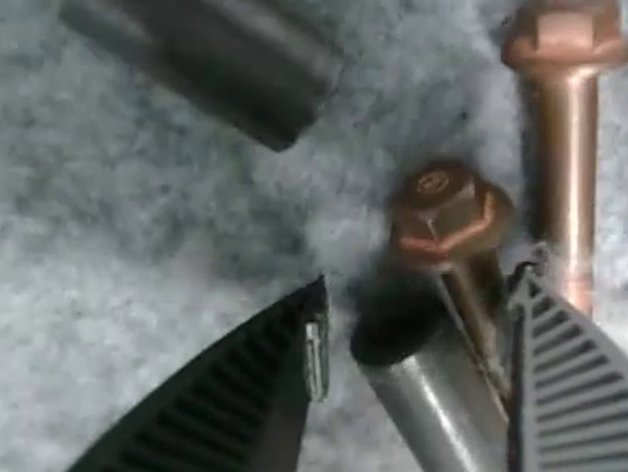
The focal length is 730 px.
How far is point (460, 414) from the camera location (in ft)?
0.41

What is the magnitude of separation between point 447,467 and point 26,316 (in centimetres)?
7.4

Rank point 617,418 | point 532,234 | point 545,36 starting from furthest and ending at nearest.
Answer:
point 532,234, point 545,36, point 617,418

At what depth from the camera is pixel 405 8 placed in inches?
4.47

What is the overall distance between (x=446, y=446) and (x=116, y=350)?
0.189 ft

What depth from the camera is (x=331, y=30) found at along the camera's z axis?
0.11m

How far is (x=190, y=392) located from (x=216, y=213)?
1.16 inches

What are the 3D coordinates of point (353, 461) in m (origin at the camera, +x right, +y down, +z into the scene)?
(0.007, 0.042, 0.141)

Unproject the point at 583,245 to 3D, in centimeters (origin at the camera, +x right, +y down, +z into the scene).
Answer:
(4.7, 0.2, 12.8)

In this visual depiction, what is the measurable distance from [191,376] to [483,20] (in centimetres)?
7.2

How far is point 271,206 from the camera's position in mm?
119

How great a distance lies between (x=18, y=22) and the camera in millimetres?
101

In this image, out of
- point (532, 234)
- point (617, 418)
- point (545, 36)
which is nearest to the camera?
point (617, 418)

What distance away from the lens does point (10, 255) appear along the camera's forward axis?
112 mm

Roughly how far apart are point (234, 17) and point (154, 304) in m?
0.05

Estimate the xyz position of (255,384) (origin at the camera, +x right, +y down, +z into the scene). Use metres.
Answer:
(-0.008, 0.021, 0.105)

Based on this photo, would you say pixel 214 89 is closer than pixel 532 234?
Yes

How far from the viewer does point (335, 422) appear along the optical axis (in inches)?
5.39

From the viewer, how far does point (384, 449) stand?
5.58 inches

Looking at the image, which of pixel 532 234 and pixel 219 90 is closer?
pixel 219 90

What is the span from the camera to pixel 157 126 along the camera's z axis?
11.0 centimetres

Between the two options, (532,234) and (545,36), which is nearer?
(545,36)
